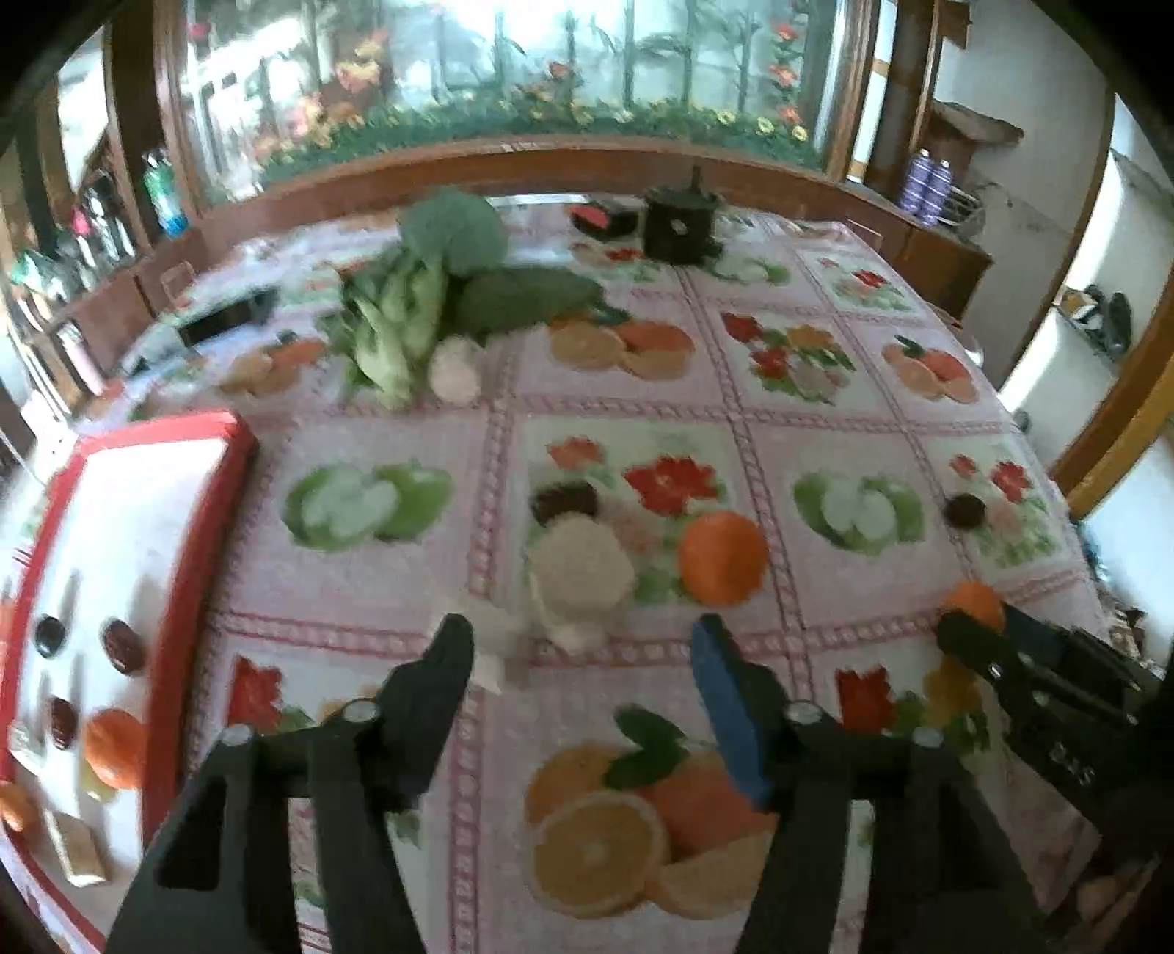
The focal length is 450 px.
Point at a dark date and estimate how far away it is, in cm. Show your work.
Pixel: (563, 501)
Edge pixels: (530, 508), (598, 496)
Size in the image = sqrt((598 - 530)^2 + (508 - 496)^2) = 69 px
Real size ≈ 2.7 cm
Distance from the camera = focal length * real size / size in the image = 450 * 2.7 / 69 = 17.6 cm
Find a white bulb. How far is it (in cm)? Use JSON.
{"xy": [456, 368], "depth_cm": 20.7}
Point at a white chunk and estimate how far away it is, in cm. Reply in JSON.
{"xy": [485, 639], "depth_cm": 14.7}
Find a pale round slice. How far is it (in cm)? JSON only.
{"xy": [580, 566], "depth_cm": 14.3}
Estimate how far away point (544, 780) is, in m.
0.13
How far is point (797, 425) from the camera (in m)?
0.22
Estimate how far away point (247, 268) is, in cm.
35.0
